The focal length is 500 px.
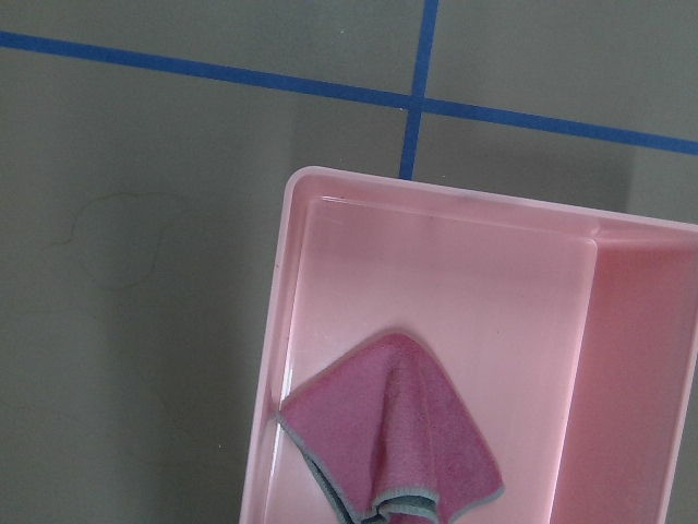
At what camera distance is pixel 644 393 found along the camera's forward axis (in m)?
0.320

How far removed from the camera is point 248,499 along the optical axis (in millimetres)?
273

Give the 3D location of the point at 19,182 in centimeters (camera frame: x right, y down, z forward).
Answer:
(-23.2, -5.4, 35.2)

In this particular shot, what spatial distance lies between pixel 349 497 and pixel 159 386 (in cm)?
16.2

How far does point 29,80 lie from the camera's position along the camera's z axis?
0.347 meters

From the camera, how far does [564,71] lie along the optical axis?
0.371m

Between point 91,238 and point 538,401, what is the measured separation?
35.2 cm

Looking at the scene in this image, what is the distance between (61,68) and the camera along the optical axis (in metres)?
0.348

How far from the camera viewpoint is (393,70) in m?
0.363

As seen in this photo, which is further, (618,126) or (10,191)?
(618,126)

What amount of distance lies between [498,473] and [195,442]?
9.05 inches

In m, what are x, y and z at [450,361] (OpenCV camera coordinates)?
(0.076, 0.077, 0.381)

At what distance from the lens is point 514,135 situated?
372 millimetres

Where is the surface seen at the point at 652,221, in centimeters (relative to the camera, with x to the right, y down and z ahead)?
(16.8, -2.2, 28.0)

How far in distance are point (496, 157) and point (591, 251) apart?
10.1cm

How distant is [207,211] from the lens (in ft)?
1.188

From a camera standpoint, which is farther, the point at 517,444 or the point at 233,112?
the point at 517,444

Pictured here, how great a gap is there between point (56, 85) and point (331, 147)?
195 mm

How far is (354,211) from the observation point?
366 millimetres

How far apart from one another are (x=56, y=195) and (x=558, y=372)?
1.281 ft

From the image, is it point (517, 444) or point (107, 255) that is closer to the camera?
point (107, 255)
